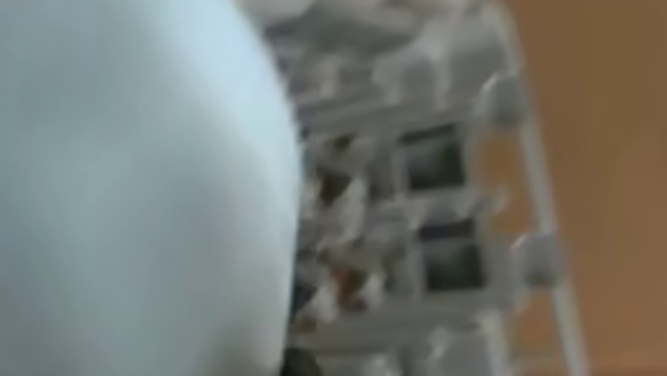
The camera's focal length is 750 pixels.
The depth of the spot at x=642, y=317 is five hundred eighty millimetres.
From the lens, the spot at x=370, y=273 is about four hundred forty millimetres away.
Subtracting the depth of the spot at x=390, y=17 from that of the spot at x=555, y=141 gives two hundred five millimetres.
